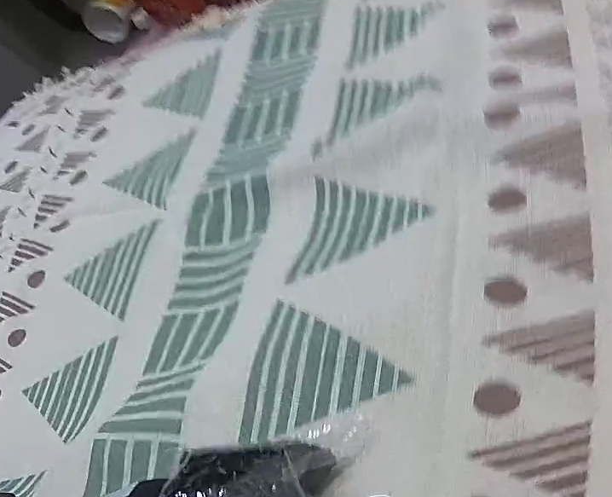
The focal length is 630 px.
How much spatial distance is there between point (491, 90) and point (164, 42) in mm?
323

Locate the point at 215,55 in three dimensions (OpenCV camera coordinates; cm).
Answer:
(-6.5, -14.9, 47.1)

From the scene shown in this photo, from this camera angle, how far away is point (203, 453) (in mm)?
218

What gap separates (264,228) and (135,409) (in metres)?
0.115

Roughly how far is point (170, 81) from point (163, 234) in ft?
0.535

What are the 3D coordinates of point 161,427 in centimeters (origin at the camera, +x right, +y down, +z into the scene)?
(-6.4, 8.0, 27.3)

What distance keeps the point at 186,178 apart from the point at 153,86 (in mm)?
132

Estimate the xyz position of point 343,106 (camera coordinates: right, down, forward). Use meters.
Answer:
(0.023, -0.082, 0.362)

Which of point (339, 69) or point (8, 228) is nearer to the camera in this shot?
point (339, 69)

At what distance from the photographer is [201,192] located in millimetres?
382

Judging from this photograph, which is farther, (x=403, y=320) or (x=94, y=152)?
(x=94, y=152)

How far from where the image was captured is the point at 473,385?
0.762 feet

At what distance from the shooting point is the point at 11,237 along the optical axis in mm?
472

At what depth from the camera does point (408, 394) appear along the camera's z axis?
239mm

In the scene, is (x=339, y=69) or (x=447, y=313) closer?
(x=447, y=313)

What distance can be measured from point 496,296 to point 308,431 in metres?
0.093

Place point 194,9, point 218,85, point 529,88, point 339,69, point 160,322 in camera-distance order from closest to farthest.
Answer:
point 529,88, point 160,322, point 339,69, point 218,85, point 194,9

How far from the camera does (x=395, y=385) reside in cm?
24.3

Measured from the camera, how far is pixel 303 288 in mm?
290

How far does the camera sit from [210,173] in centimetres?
38.7

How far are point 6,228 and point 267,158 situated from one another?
0.819ft

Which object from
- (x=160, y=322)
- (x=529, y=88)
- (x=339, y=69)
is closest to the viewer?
(x=529, y=88)

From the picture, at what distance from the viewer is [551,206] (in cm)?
26.3
